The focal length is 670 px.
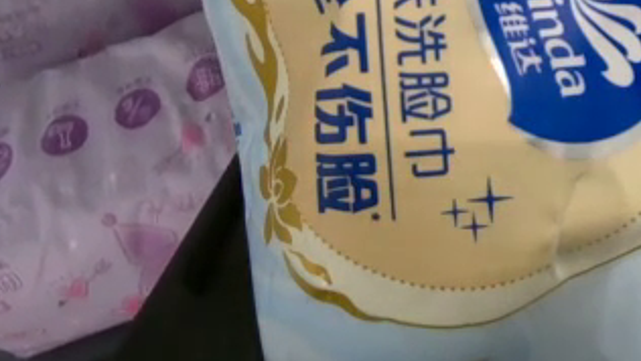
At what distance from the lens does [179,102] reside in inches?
11.12

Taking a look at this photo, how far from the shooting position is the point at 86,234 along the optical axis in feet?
0.920

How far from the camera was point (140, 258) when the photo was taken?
11.66 inches

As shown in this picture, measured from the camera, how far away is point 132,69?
29.7cm

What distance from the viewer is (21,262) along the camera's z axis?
28.2cm

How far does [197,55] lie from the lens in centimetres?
29.1

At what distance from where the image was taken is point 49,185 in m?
0.282

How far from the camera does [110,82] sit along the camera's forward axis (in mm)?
296

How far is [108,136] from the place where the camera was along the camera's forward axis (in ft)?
0.931

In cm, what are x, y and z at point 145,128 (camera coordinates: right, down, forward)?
(-7.0, -2.2, 28.1)
